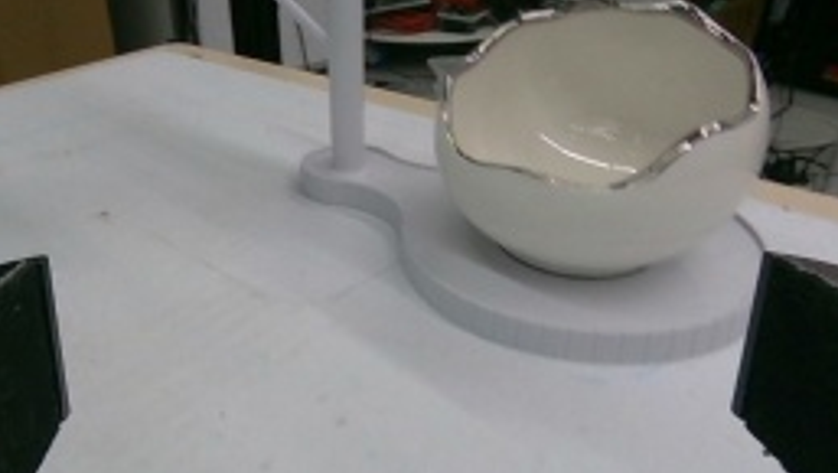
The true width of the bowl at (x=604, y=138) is 12.4cm.
